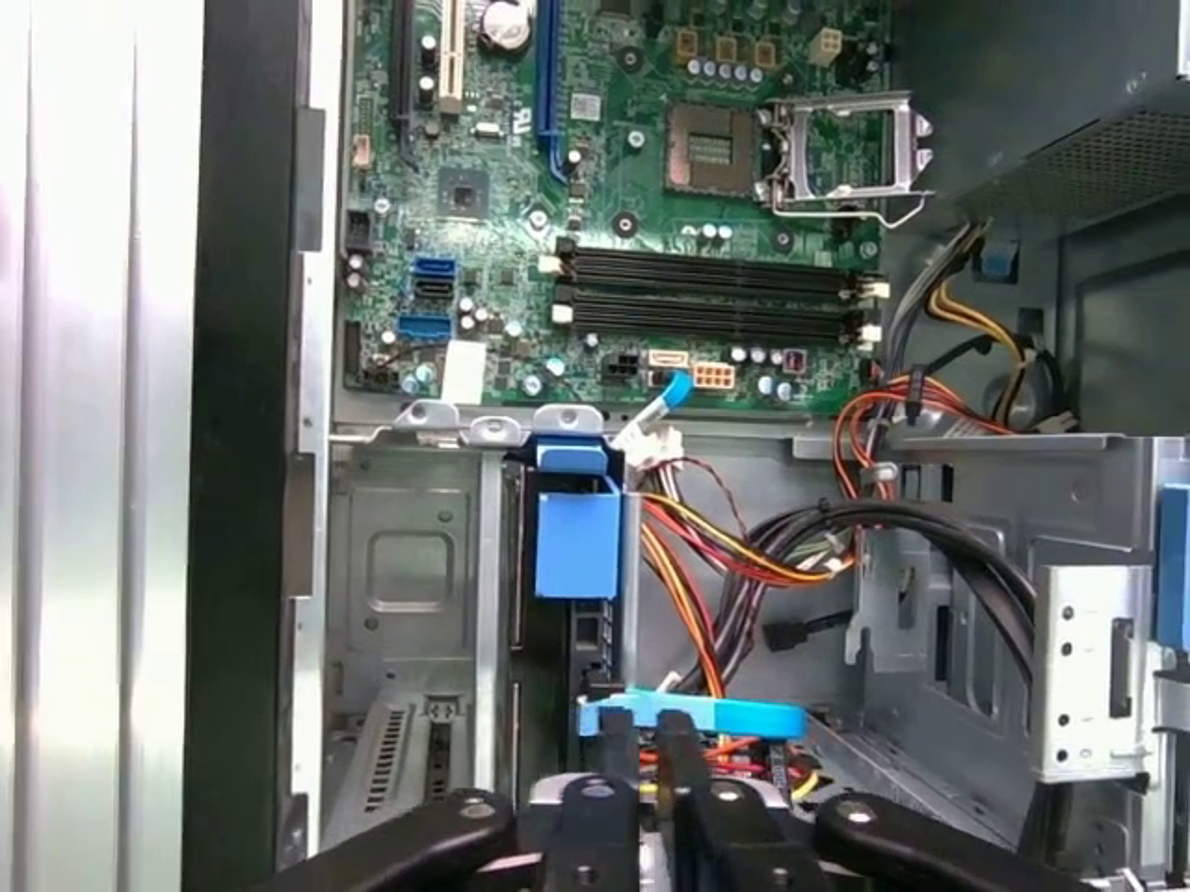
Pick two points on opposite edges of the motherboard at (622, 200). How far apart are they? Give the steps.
Real size ≈ 22.5 cm
Edges: (347, 192), (855, 208)
Apparent size = sqrt((855 - 347)^2 + (208 - 192)^2) = 508 px
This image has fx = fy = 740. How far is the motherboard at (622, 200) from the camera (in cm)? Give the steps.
Depth = focal length * real size / apparent size = 740 * 22.5 / 508 = 32.8 cm
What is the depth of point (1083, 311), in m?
0.362
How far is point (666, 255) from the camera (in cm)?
32.3
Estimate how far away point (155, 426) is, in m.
0.312
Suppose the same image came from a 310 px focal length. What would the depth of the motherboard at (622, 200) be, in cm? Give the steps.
Depth = focal length * real size / apparent size = 310 * 22.5 / 508 = 13.7 cm
